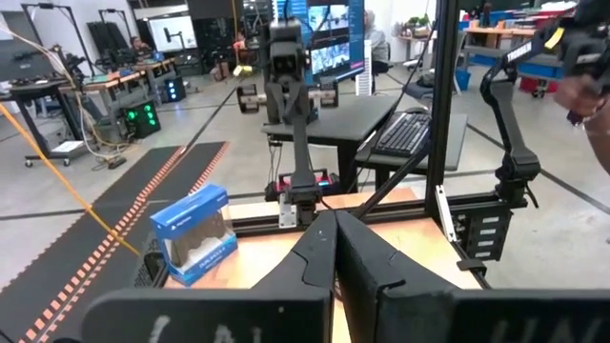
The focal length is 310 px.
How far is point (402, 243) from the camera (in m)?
0.808
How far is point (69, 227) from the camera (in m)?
2.481
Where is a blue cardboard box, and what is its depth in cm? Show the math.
Location: (195, 234)
Endpoints: (164, 253), (228, 218)
Span in pixels = √((228 − 164)² + (253 − 218)²) = 73 px
Physical span ≈ 17.1 cm
Distance = focal length × physical span ÷ span in pixels = 310 × 17.1 ÷ 73 = 72.6 cm
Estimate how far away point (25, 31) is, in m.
3.772
